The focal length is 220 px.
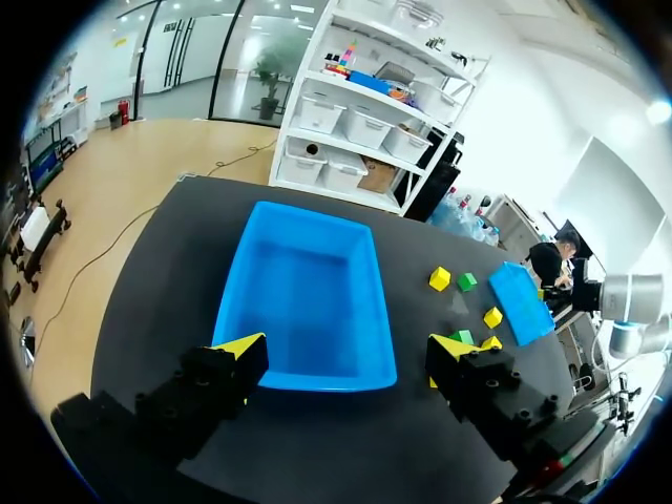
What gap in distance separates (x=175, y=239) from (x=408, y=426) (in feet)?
1.38

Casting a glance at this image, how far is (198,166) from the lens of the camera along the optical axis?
1522mm

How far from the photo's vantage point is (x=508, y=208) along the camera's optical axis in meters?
2.43

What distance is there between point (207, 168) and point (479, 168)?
288.7 centimetres

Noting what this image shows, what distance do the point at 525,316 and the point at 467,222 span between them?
153.6 centimetres

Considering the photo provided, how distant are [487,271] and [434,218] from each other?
1613mm

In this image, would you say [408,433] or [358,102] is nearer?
[408,433]

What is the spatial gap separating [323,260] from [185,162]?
204.2 cm

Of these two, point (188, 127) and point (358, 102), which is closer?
point (358, 102)

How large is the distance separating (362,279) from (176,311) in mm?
248

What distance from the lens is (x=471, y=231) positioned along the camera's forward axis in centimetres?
166.4

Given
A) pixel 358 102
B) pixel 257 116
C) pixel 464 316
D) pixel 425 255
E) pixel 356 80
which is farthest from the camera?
pixel 257 116

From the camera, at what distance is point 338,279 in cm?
33.3

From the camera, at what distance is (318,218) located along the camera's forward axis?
0.31 m

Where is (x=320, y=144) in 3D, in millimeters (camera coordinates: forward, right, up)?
(1577, -202, 885)

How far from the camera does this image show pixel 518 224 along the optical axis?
7.869 ft

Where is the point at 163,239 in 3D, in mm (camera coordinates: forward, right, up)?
(252, -280, 26)

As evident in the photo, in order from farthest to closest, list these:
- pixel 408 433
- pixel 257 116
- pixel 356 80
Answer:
pixel 257 116 → pixel 356 80 → pixel 408 433

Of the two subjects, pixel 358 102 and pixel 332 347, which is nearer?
pixel 332 347

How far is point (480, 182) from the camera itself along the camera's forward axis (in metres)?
2.29

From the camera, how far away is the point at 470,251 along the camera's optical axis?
59.6cm

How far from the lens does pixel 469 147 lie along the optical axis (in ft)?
6.46

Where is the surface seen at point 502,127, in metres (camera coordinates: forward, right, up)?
(1.787, 1.841, 1.526)
